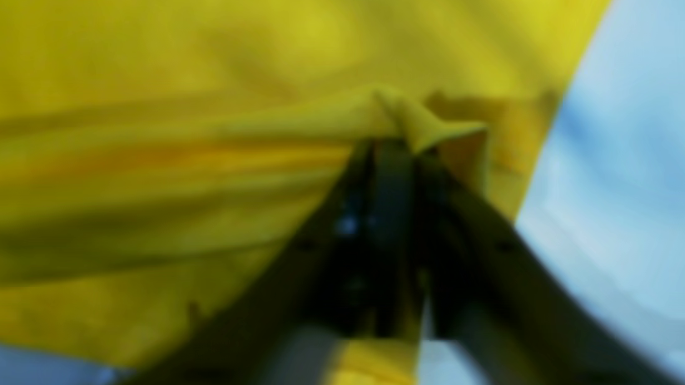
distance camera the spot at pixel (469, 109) 0.137 metres.
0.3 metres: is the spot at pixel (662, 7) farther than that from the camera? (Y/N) N.
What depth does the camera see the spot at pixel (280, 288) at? 0.074 metres.
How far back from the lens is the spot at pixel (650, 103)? 0.125 metres.
